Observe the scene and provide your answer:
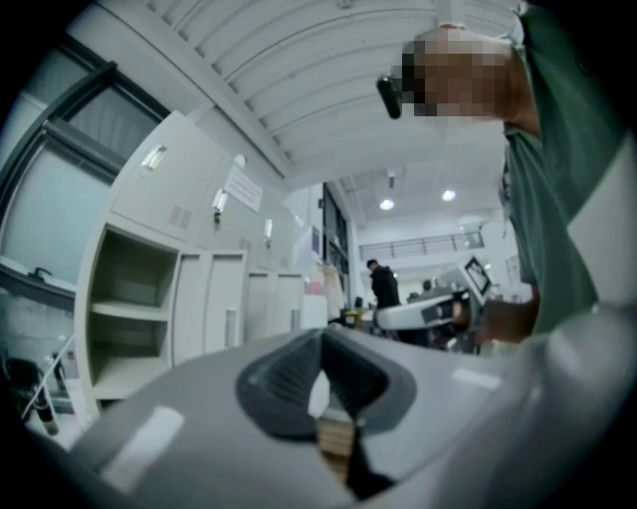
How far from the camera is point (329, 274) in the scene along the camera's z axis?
193.2 centimetres

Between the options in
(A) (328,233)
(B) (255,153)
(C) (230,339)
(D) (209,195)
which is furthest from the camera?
(A) (328,233)

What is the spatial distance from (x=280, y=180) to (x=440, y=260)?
21.835ft

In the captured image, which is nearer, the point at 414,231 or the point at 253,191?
the point at 253,191

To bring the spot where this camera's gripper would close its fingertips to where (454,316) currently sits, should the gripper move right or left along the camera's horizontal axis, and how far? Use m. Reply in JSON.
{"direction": "right", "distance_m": 0.171}

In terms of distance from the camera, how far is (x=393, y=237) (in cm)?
615.9

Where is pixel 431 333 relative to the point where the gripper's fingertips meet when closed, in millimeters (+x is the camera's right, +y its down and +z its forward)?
(164, 69, 73)

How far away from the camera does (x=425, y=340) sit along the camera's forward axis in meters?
0.184

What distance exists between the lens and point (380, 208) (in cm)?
574.9

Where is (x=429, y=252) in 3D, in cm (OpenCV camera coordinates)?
(463.6, -8.4, 549.8)

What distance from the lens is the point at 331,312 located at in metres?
1.816

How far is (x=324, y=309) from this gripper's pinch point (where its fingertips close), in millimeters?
1185

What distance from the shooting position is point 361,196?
521.1cm

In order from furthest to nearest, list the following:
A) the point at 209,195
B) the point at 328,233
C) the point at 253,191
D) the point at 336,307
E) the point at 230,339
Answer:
the point at 328,233 → the point at 336,307 → the point at 253,191 → the point at 209,195 → the point at 230,339

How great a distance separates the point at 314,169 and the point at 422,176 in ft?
14.653

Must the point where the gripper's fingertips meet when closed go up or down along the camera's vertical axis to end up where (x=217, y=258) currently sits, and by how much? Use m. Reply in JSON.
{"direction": "up", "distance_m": 0.040}

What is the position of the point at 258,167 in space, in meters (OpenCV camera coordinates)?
(-0.609, -0.870, 1.326)

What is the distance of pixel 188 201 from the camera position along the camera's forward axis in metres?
0.393

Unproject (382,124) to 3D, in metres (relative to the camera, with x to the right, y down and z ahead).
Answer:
(0.634, -1.295, 1.158)

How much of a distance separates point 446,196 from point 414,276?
136.07 inches

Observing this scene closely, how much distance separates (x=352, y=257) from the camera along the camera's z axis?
5895mm

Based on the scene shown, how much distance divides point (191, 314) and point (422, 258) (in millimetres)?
7003

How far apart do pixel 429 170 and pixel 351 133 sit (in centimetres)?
414.4

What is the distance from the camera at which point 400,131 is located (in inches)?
46.03

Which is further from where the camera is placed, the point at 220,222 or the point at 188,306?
the point at 220,222

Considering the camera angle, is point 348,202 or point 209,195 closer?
point 209,195

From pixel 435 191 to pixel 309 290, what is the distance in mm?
6013
